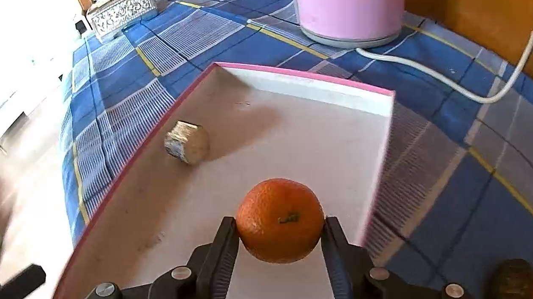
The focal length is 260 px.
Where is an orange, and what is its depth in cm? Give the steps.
Pixel: (280, 226)
Edge pixels: (237, 210), (321, 231)
Size in the image = √((321 - 237)² + (231 - 210)²) = 87 px
Real size ≈ 3.8 cm
Distance from the camera = focal length × real size / size in the image = 260 × 3.8 / 87 = 11.4 cm
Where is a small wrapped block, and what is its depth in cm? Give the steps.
Pixel: (185, 147)
Edge pixels: (178, 159), (196, 125)
Size in the image = √((196 - 178)² + (159 - 125)²) = 38 px
Real size ≈ 3.1 cm
Distance from the camera = focal length × real size / size in the image = 260 × 3.1 / 38 = 21.2 cm
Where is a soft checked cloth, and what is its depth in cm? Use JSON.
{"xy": [475, 163], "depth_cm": 17.9}
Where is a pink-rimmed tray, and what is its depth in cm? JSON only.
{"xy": [374, 197], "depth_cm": 14.9}
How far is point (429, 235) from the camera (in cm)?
15.6
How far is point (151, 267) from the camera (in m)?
0.166
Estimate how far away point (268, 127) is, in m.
0.230
